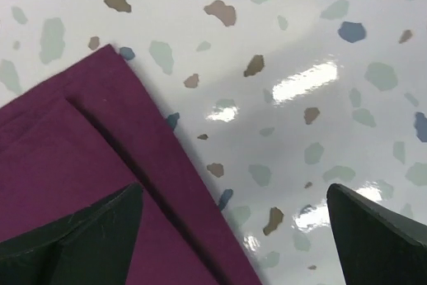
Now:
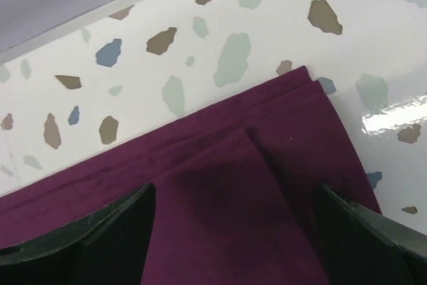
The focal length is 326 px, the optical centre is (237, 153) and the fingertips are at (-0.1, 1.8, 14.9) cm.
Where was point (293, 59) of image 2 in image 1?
[99, 35]
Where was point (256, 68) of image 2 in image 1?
[72, 45]
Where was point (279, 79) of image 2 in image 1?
[92, 56]
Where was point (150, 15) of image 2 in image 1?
out of view
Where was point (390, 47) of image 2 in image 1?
[167, 18]
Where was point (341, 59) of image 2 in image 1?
[134, 31]
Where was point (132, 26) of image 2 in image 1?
out of view
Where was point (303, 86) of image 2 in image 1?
[111, 59]
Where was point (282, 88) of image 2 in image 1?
[96, 63]
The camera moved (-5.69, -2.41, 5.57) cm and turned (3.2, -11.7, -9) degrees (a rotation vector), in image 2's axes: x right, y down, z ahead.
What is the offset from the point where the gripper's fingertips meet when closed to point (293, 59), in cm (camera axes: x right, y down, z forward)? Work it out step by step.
Same point in image 1: (99, 35)
Lens distortion: small
With the camera's turn undone = (99, 35) rotated by (-3.2, 11.7, 9) degrees = (191, 48)
Disparity in x = 191 - 293 = -102 px
Pixels from centre = 191 - 237 = -46 px
Depth = (focal length * move right - pixels from centre * move ahead) / disparity = (326 * (-5.69) - (-46) * 5.57) / (-102) = (-1854.94 - (-256.22)) / (-102) = -1598.72 / (-102) = 15.7 cm
Right of the camera = (x - centre x) * depth / focal length = (293 - 237) * 15.7 / 326 = 2.7 cm
Down from the camera = (y - centre y) * depth / focal length = (59 - 153) * 15.7 / 326 = -4.5 cm
Offset = (right, down, depth) - fingertips = (2.7, -4.5, 15.7) - (-0.1, 1.8, 14.9) = (2.8, -6.3, 0.8) cm
Is that point where the fingertips would close? no
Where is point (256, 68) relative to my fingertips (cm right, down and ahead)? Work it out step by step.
Same point in image 1: (72, 45)
Lens distortion: small
With the camera's turn undone = (72, 45) rotated by (-3.2, 11.7, 9) degrees = (166, 54)
Disparity in x = 166 - 256 = -90 px
Pixels from centre = 166 - 237 = -71 px
Depth = (focal length * move right - pixels from centre * move ahead) / disparity = (326 * (-5.69) - (-71) * 5.57) / (-90) = (-1854.94 - (-395.47)) / (-90) = -1459.47 / (-90) = 16.2 cm
Right of the camera = (x - centre x) * depth / focal length = (256 - 237) * 16.2 / 326 = 0.9 cm
Down from the camera = (y - centre y) * depth / focal length = (68 - 153) * 16.2 / 326 = -4.2 cm
Offset = (right, down, depth) - fingertips = (0.9, -4.2, 16.2) - (-0.1, 1.8, 14.9) = (1.0, -6.0, 1.3) cm
Is that point where the fingertips would close? no
